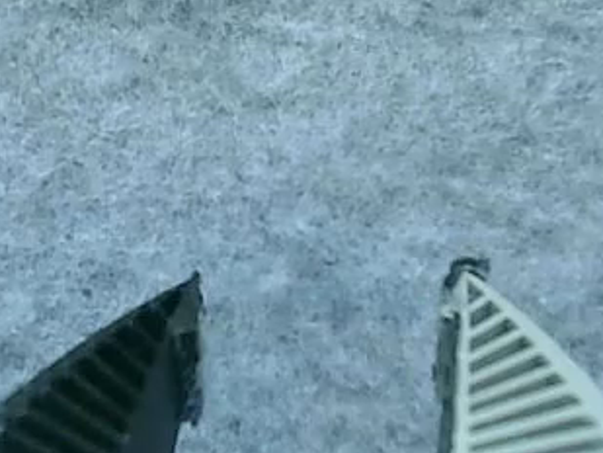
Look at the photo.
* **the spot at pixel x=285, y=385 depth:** 149 millimeters
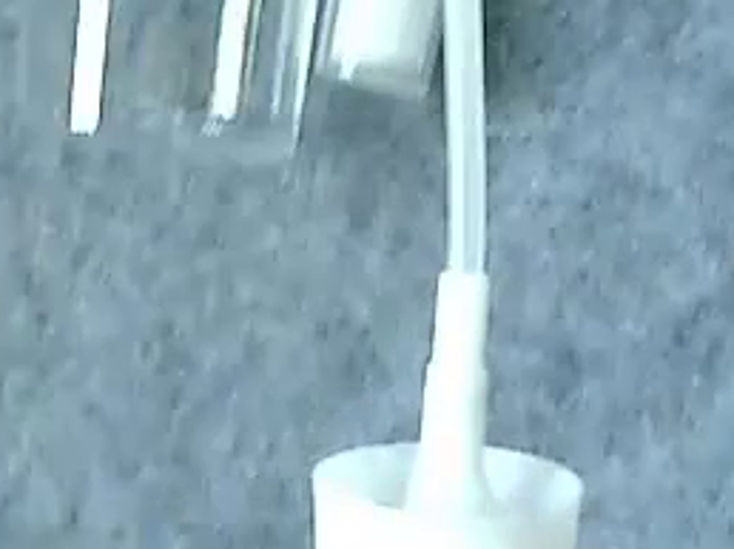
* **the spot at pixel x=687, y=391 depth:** 208 millimeters
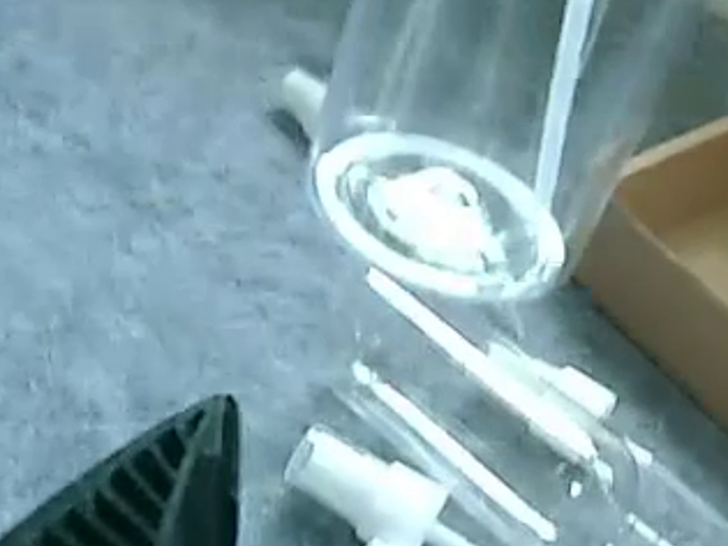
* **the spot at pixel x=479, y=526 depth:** 300 millimeters
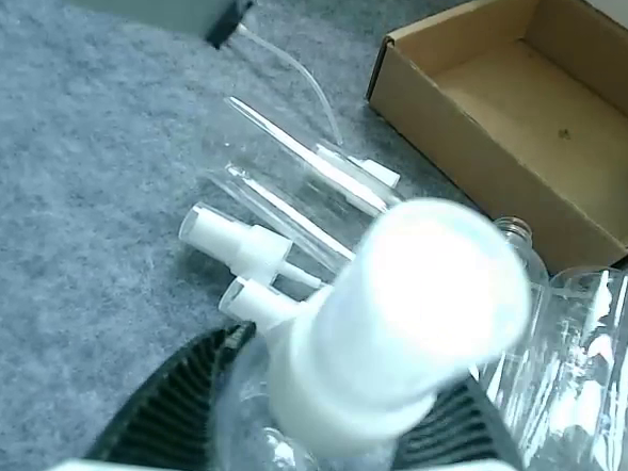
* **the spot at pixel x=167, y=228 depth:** 210 millimeters
